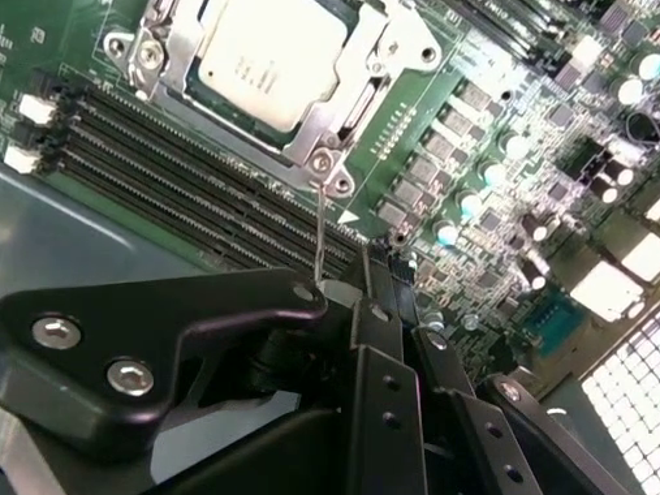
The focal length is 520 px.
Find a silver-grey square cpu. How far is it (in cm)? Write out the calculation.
Location: (266, 55)
Edges: (220, 18), (332, 89)
Size in pixels = √((332 − 220)² + (89 − 18)²) = 133 px
Real size ≈ 4.3 cm
Distance from the camera = focal length × real size / size in pixels = 520 × 4.3 / 133 = 16.8 cm
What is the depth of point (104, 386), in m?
0.067
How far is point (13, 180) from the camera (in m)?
0.199
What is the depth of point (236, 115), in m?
0.188
